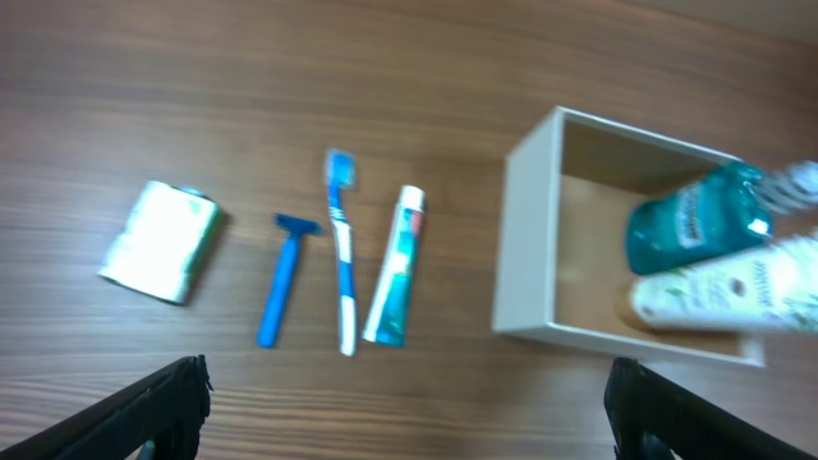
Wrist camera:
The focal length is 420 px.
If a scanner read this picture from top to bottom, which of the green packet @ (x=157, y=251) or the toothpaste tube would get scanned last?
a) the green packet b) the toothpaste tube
b)
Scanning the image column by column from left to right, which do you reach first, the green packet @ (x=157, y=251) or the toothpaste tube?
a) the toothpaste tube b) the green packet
b)
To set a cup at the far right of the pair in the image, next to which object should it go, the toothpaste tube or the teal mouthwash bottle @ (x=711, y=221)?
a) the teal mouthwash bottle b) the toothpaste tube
a)
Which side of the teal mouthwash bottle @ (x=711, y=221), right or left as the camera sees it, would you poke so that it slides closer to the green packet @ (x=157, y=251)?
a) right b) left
a)
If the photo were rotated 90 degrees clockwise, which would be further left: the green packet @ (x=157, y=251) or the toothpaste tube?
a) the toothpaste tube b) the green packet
a)
